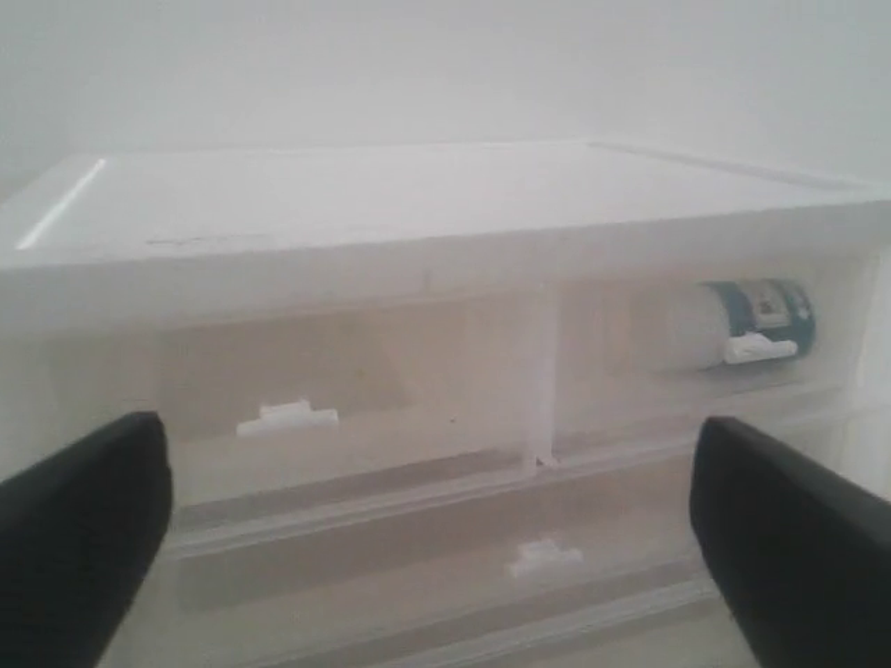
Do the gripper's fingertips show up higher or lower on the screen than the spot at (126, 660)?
higher
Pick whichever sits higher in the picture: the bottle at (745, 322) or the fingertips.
the bottle at (745, 322)
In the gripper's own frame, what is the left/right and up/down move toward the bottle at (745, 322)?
right: 0.126 m, down: 0.038 m
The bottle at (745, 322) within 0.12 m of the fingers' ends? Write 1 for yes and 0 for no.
0
